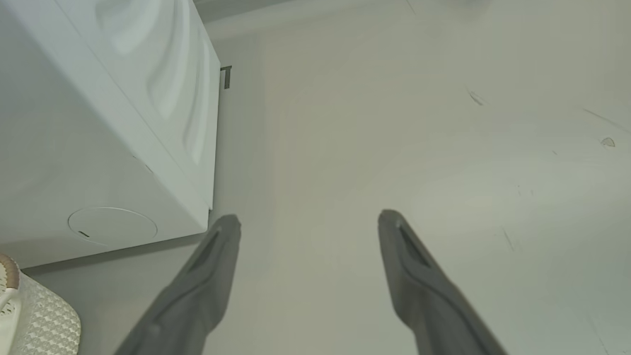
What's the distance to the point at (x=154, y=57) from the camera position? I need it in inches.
Roughly 17.2 in.
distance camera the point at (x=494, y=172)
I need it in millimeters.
It's 506 mm away.
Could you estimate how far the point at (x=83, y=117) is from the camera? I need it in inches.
Approximately 12.3 in.
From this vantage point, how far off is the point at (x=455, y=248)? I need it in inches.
Estimated at 17.8 in.
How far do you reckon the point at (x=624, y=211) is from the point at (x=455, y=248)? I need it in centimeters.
My estimate is 21.8 cm.
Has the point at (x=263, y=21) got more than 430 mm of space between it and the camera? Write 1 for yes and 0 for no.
1
